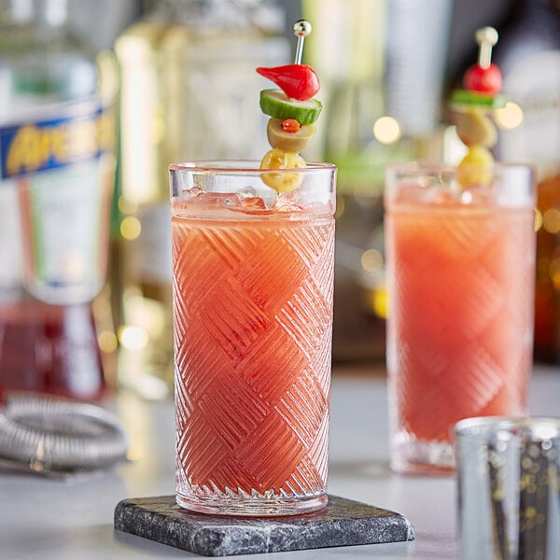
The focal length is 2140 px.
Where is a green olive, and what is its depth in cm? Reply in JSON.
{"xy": [288, 137], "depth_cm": 90.1}
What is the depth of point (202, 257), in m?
0.907
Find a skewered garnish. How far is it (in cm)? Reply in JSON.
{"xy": [288, 115], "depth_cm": 90.2}
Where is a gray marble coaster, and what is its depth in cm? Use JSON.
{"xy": [260, 529], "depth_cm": 87.8}
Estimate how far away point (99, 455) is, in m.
1.050
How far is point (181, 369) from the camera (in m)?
0.923
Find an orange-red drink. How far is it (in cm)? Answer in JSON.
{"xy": [251, 339], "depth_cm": 89.9}
